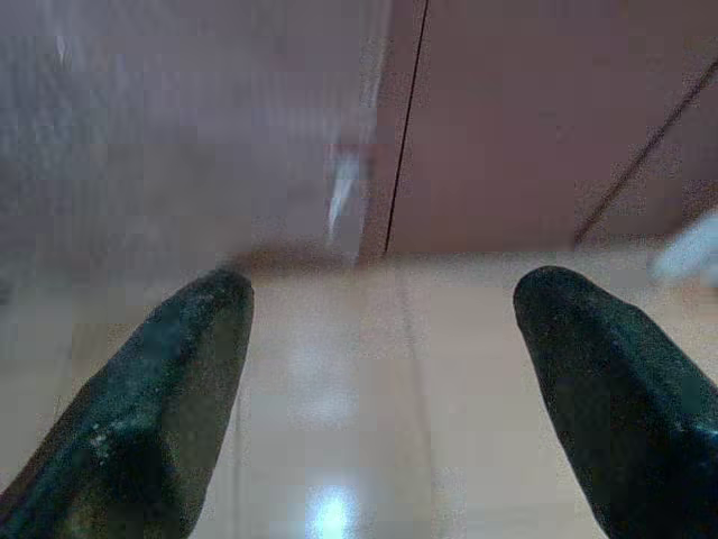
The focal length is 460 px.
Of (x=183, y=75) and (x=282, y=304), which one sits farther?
(x=282, y=304)

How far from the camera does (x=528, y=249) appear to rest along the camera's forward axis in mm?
861

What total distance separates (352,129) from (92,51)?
20.6cm

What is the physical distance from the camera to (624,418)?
65 millimetres

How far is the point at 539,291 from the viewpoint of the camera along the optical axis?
0.094 metres

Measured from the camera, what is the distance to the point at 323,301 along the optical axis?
82.4 centimetres

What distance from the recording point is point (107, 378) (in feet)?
0.205

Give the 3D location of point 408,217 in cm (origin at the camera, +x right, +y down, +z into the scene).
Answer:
(8.3, -7.5, 74.1)

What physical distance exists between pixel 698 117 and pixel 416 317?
50.4 cm

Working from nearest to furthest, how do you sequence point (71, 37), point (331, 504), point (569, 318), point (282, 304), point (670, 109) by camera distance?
point (569, 318) < point (71, 37) < point (670, 109) < point (331, 504) < point (282, 304)

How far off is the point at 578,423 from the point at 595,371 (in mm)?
13

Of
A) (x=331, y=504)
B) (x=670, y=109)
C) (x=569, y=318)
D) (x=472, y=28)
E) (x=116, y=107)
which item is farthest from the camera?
(x=331, y=504)

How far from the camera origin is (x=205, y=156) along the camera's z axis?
1.354ft

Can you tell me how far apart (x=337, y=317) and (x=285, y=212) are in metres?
0.350

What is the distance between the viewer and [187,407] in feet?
0.216

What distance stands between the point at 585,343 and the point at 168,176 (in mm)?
426

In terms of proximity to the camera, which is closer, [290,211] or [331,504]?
[290,211]

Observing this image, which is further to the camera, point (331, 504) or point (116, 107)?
point (331, 504)

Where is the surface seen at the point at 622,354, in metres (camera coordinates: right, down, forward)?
(0.039, 0.014, 0.066)

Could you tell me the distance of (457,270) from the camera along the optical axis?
85.6 centimetres

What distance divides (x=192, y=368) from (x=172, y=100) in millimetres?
350

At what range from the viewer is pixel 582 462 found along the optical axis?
7.7 cm

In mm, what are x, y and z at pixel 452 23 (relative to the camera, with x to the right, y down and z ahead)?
(92, -235, 437)
